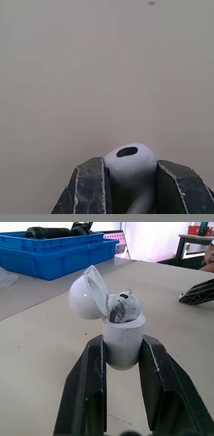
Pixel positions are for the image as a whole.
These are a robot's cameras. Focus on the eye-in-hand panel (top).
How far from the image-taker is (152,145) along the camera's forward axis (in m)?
0.10

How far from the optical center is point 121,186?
90 millimetres

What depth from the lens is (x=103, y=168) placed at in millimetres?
85

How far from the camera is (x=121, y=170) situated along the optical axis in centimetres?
8.9

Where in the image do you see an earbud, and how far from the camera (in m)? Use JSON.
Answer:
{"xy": [129, 163], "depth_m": 0.090}

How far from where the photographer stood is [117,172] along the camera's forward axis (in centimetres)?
8.9
